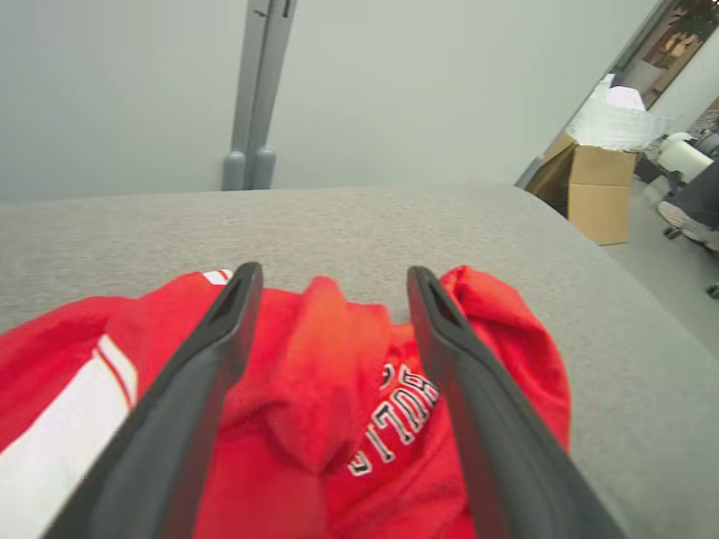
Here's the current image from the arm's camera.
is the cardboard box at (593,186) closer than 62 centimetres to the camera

No

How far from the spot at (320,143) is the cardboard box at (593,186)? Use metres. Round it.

About 0.97 metres apart.

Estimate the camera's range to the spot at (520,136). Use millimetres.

Around 905 millimetres.

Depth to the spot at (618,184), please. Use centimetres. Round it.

It's roughly 124 centimetres from the lens.

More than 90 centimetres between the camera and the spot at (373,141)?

No

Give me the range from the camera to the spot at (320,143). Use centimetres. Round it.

Approximately 63 centimetres.

